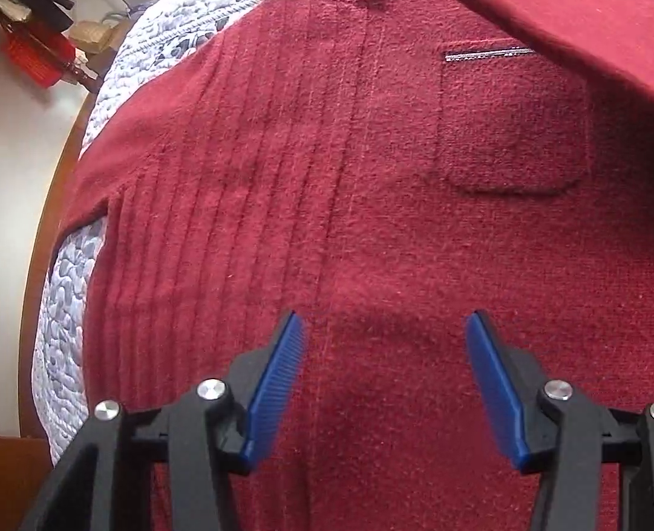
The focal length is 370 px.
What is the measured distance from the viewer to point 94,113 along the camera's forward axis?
16.71 inches

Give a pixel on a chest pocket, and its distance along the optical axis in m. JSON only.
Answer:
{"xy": [510, 122], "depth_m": 0.165}

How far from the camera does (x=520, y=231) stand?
0.153 metres

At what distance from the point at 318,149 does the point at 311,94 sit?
47 mm

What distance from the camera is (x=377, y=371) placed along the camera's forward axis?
0.173 meters

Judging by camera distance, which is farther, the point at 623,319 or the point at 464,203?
the point at 464,203

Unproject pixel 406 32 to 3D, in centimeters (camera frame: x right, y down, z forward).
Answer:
(4.8, -15.3, 20.7)

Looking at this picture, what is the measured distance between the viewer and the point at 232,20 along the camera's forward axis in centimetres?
32.1

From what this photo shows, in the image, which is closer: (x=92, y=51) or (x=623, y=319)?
(x=623, y=319)

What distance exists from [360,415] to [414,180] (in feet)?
0.404

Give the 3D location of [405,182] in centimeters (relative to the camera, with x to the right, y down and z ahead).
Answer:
(4.1, -4.3, 18.9)

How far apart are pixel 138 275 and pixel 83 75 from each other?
2.054 m

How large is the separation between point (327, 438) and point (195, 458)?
12.8 cm

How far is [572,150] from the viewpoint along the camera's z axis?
145 millimetres

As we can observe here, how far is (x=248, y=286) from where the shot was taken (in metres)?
0.219

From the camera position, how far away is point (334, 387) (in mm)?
181

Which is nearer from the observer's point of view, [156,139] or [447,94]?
[447,94]

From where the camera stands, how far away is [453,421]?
5.92 inches
